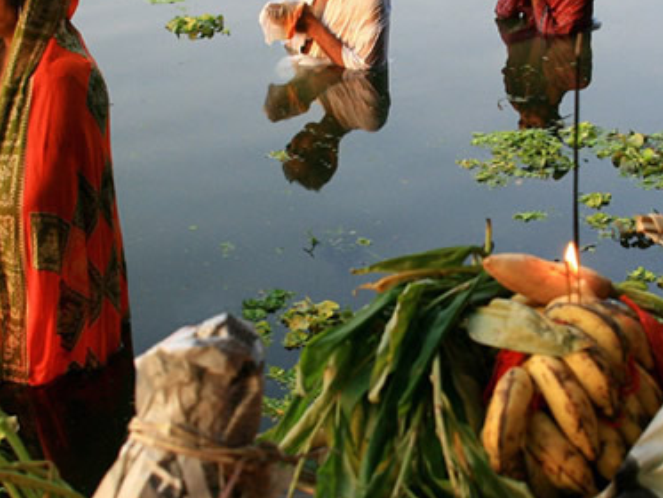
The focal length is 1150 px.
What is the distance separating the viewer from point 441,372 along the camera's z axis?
2648mm

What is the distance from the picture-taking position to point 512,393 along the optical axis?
2512 millimetres

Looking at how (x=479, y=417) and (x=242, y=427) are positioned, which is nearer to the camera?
(x=242, y=427)

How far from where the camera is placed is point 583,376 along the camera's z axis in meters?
2.52

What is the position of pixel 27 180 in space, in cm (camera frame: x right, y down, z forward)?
(-102, -23, 392)

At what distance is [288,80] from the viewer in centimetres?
799

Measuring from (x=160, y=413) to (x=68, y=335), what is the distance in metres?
2.73

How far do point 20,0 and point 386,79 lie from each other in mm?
4444

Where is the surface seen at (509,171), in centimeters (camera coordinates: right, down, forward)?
(103, -45, 664)

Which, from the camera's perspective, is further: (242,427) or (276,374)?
(276,374)

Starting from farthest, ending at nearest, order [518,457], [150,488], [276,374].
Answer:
[276,374], [518,457], [150,488]

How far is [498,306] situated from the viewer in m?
2.68

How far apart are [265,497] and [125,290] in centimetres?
300

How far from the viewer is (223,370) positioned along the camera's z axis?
1.59 meters

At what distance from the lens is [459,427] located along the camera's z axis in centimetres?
251

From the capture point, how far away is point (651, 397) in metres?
2.68

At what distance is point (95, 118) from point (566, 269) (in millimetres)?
1906

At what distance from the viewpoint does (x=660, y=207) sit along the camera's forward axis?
6.13 m

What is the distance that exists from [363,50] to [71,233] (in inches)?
155

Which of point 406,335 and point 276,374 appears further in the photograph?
point 276,374

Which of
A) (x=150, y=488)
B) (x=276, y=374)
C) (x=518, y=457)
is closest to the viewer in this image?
(x=150, y=488)

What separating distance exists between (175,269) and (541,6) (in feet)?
13.4

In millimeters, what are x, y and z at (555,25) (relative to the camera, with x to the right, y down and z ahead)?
(1655, -1648, 8395)
